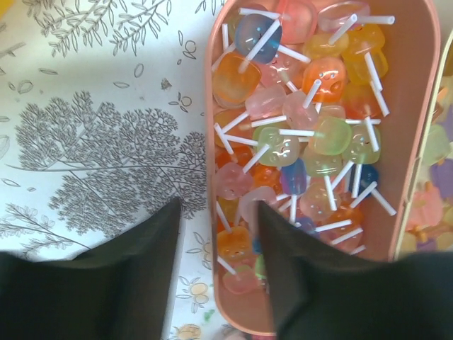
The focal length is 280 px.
Determine how far the end effector tips are from the pink tray at pixel (413, 45). Report lengths in cm.
Approx. 11.9 cm.

